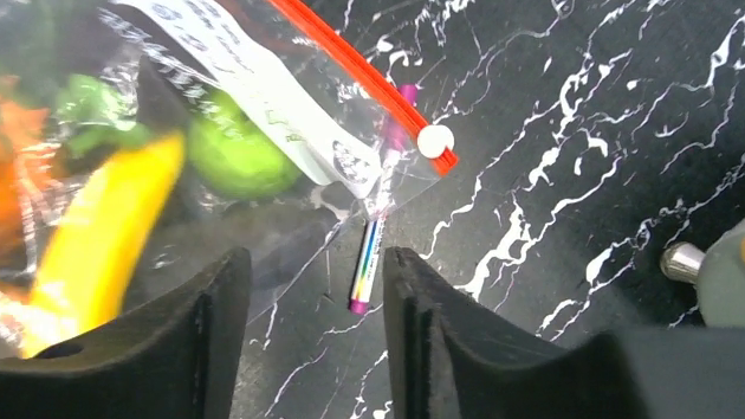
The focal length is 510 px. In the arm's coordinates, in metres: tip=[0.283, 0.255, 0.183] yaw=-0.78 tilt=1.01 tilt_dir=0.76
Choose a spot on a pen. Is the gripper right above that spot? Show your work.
Pen: pixel (367, 264)
Where the gripper would land: (312, 260)
Offset right in the picture ≈ 0.032 m
Offset up in the picture ≈ -0.002 m
Picture right, in the arm's axes = (cos(yaw), sin(yaw)) = (cos(-0.78), sin(-0.78)) = (0.711, -0.703)
Picture up, in the arm's axes = (-sin(yaw), cos(yaw)) = (0.703, 0.711)
Move = offset right * picture right + offset up * picture up = 0.032 * (0.711, -0.703) + (-0.002) * (0.703, 0.711) = (0.021, -0.024) m
New position = tip + move = (0.283, 0.255) + (0.021, -0.024) = (0.304, 0.231) m
Distance to move = sqrt(0.021^2 + (-0.024)^2) = 0.032 m
Lined up (within 0.02 m)? 0.032 >= 0.02, so no
